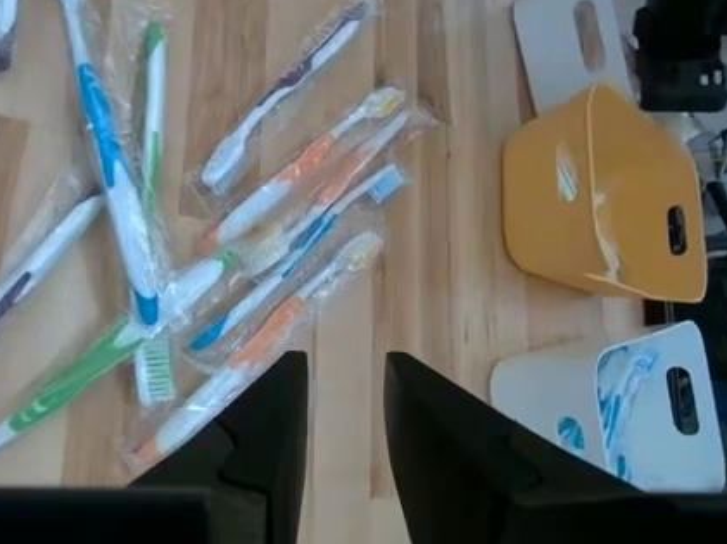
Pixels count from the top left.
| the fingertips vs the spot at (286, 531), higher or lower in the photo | Higher |
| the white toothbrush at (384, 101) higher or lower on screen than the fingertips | Higher |
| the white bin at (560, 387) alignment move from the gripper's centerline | Right by 6.4 in, down by 5.5 in |
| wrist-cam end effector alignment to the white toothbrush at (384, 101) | Right by 1.9 in, up by 1.4 in |
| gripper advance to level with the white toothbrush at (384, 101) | 11.2 in |
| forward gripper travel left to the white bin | 8.7 in |
